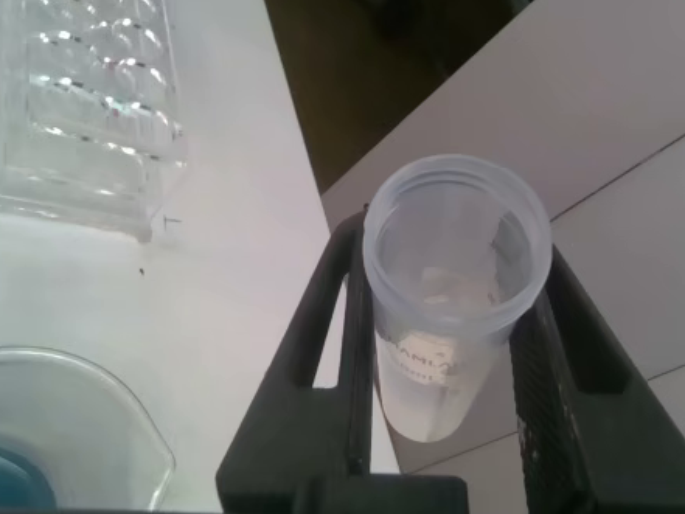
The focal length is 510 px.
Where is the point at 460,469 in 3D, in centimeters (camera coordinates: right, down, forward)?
(27.0, 48.5, 112.6)

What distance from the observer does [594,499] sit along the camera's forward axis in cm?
6.0

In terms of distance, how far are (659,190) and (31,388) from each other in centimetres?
106.9

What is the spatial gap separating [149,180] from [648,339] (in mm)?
949

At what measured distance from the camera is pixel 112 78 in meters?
0.292

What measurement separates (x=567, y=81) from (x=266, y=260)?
860 mm

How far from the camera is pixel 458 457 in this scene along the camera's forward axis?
1158 mm

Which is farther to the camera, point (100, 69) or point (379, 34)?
point (379, 34)

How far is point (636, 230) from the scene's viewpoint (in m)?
0.973

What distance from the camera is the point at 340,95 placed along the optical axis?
2412 mm

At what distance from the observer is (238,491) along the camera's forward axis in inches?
2.60

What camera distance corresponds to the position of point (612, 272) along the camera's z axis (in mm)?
994

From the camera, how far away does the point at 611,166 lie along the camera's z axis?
1.017m

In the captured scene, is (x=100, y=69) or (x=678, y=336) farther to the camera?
(x=678, y=336)

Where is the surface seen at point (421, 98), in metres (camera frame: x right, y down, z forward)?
(0.493, -0.977, 3.070)

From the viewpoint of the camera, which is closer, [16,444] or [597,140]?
[16,444]

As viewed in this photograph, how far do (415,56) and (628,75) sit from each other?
267.7 centimetres
